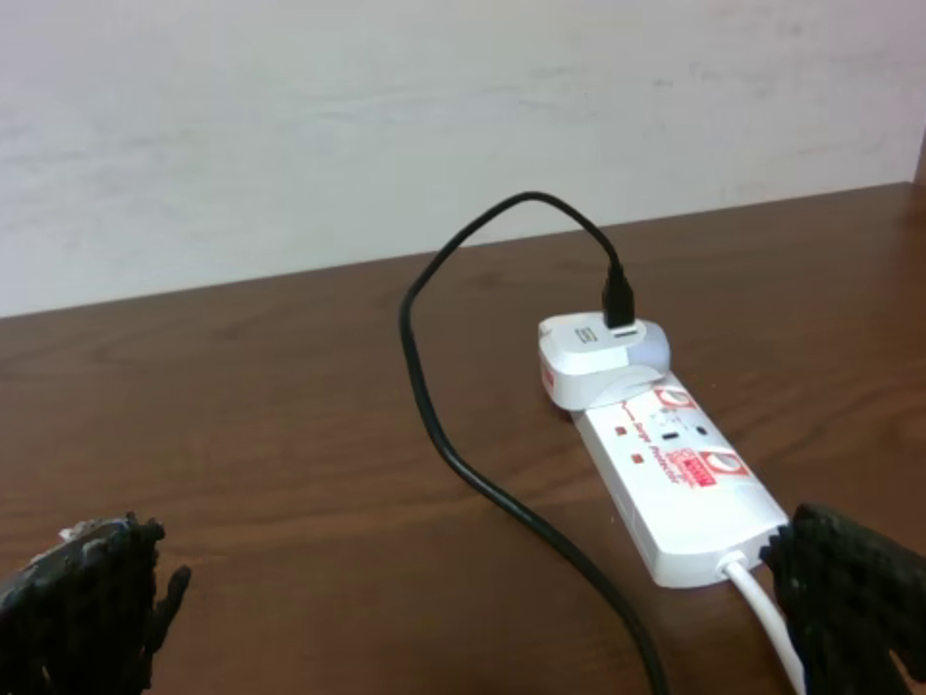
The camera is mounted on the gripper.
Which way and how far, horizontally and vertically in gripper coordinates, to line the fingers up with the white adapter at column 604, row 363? 8.1 cm right, 7.8 cm down
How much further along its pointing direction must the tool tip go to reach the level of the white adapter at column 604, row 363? 23.2 cm
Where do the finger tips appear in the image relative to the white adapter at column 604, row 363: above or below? below
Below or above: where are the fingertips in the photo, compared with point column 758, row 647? above
